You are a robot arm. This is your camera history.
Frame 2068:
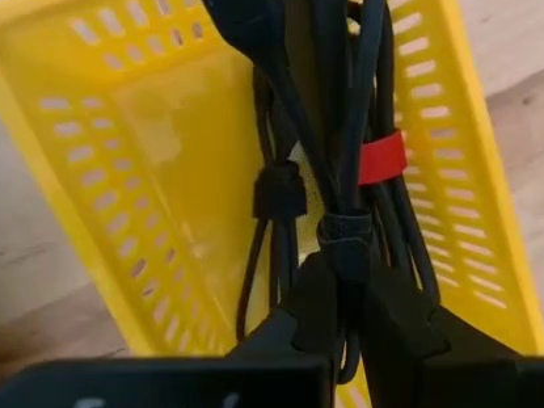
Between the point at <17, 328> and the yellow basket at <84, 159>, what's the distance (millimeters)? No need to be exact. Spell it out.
Eighty-eight millimetres.
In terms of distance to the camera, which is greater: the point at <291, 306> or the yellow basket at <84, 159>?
The yellow basket at <84, 159>.
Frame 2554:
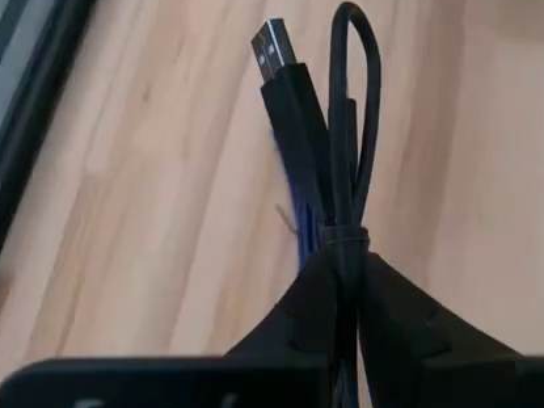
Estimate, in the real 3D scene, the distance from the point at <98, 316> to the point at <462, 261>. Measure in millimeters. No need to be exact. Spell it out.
Two hundred eighteen millimetres.
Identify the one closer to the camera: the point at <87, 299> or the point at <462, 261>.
The point at <462, 261>.
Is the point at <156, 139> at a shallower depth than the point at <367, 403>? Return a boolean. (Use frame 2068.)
True
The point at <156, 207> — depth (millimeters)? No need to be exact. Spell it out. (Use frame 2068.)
One hundred fifty-three millimetres.
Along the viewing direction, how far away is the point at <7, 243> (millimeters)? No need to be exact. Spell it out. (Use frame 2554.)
Two hundred ninety millimetres.
